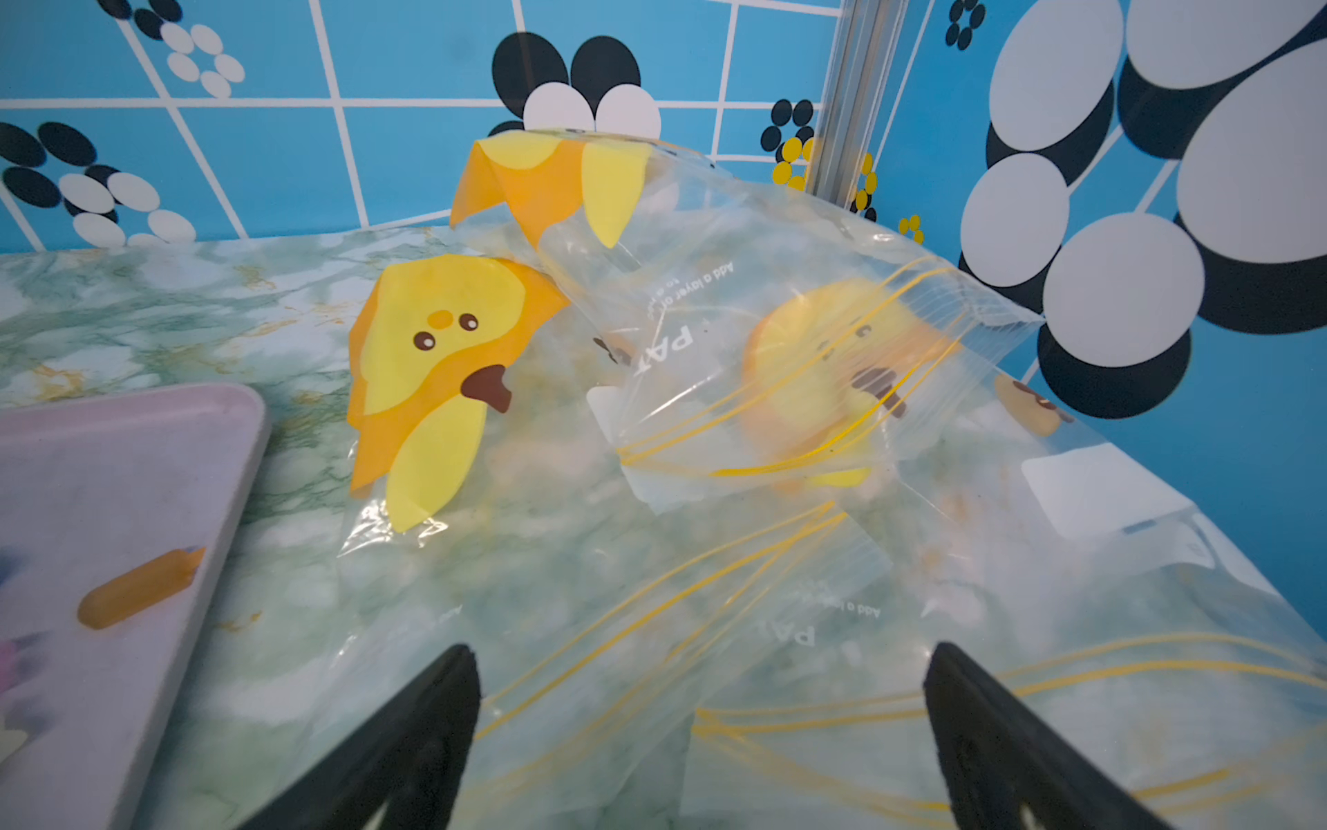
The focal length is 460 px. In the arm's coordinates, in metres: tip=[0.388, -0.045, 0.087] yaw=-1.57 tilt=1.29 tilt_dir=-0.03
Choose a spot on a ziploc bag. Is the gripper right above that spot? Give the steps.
Ziploc bag: pixel (795, 759)
Going straight down, the gripper lands at: (672, 763)
Gap right in the image ≈ 0.039 m
Gap up in the image ≈ 0.002 m
Image right, in the arm's axes = (cos(yaw), sin(yaw)) = (cos(-1.57), sin(-1.57)) = (0.001, -1.000)
Image up, in the arm's axes = (-sin(yaw), cos(yaw)) = (1.000, 0.001)
Move = gap right × image right + gap up × image up = 0.039 × (0.001, -1.000) + 0.002 × (1.000, 0.001) = (0.002, -0.039) m
New position = tip + move = (0.388, -0.045) + (0.002, -0.039) = (0.390, -0.084) m
Distance to move = √(0.002² + (-0.039)²) = 0.039 m
Lined up (within 0.02 m)? 0.039 ≥ 0.02, so no
